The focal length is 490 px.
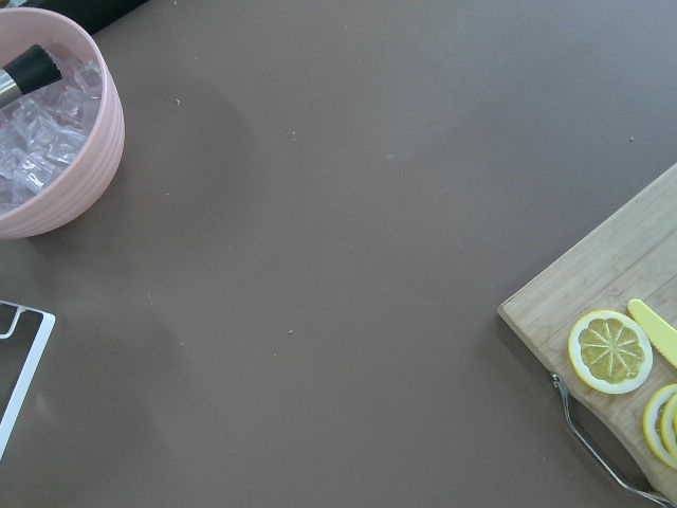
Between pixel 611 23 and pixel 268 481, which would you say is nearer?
pixel 268 481

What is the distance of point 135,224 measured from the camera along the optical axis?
1.443 ft

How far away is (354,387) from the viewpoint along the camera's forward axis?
379 mm

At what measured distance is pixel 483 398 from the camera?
369mm

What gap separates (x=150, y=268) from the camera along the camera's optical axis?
42.5cm

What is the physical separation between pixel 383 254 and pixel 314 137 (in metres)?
0.130

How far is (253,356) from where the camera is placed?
0.394 meters

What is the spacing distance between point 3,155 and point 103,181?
8.1 cm

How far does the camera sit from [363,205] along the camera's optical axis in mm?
427

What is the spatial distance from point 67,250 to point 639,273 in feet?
1.558

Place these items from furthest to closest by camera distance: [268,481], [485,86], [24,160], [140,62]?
[140,62]
[485,86]
[24,160]
[268,481]

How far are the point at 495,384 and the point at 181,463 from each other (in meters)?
0.245

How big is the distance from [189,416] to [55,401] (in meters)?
0.113

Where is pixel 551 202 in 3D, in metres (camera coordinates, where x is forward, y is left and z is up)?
(0.414, -0.179, 0.046)

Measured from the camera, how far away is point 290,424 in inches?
14.74

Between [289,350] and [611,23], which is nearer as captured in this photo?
[289,350]

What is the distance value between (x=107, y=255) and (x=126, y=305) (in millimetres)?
51

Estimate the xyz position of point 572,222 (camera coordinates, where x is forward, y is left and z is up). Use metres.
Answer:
(0.407, -0.193, 0.028)

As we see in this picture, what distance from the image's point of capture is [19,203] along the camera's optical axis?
401 millimetres

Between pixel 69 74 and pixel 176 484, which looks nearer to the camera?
pixel 176 484

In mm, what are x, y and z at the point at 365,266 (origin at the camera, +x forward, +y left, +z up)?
(410, -22, -8)

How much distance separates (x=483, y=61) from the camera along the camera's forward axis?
463 millimetres

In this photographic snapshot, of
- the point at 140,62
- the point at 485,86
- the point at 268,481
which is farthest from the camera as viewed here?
the point at 140,62
